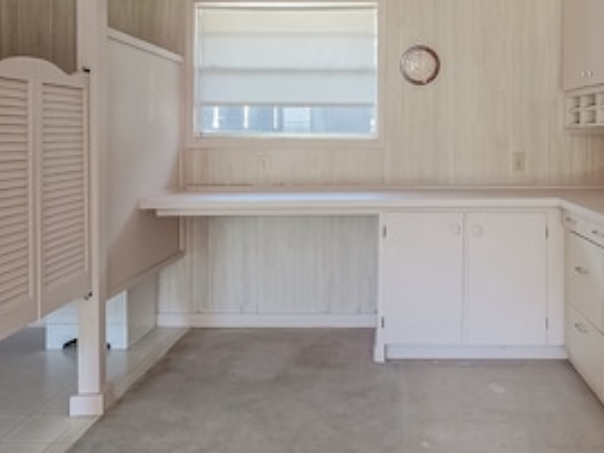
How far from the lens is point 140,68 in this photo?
10.8 feet

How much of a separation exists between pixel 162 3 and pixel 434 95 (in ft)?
6.21

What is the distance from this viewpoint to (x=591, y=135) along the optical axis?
11.9 ft

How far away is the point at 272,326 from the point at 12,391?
4.83 feet

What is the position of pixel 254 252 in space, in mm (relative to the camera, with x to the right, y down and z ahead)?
(-280, 138, 4064)

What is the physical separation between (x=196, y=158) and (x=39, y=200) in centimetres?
164

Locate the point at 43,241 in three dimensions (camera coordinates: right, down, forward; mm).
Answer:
(-979, 29, 2508)

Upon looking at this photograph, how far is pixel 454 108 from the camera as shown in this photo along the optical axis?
12.2 ft

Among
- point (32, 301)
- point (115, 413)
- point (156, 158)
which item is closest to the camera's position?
point (32, 301)

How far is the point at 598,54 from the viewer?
9.38 feet

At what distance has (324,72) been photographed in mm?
3859

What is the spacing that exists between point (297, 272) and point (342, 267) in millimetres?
297

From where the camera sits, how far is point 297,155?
3936 mm

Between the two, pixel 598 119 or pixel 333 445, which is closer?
pixel 333 445

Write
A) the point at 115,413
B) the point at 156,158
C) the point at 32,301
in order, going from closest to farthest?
the point at 32,301
the point at 115,413
the point at 156,158

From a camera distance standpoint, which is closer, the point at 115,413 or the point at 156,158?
the point at 115,413

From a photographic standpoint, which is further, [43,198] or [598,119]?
[598,119]

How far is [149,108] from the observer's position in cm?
347

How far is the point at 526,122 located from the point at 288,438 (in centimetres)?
239

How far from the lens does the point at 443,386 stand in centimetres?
305

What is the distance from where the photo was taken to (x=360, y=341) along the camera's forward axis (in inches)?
148

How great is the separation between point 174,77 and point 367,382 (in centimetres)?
218

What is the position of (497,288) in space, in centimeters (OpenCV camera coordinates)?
(108, 32, 320)
